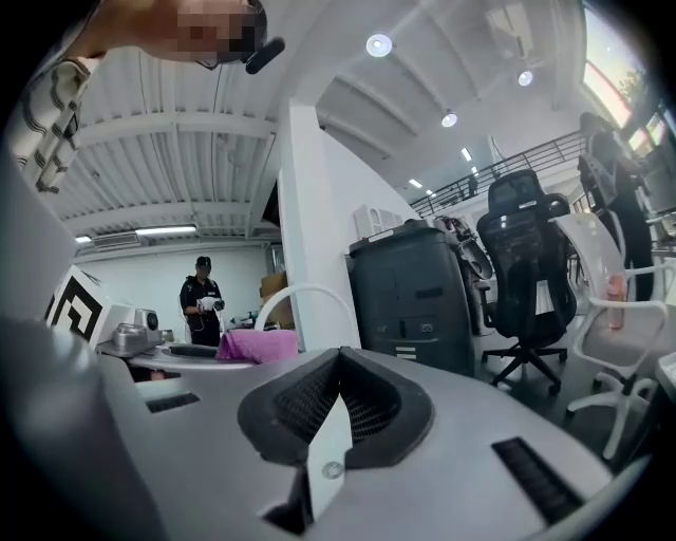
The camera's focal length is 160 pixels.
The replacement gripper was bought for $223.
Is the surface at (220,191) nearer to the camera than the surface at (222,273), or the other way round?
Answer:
surface at (220,191)
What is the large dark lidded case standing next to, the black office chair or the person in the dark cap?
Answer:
The large dark case is standing next to the black office chair.
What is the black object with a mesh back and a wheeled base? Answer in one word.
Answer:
Chair
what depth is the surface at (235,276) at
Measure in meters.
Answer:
3.33
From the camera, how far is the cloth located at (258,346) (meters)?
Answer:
0.12
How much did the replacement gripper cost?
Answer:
$223
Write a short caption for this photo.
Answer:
Fisheye view of a bright workshop
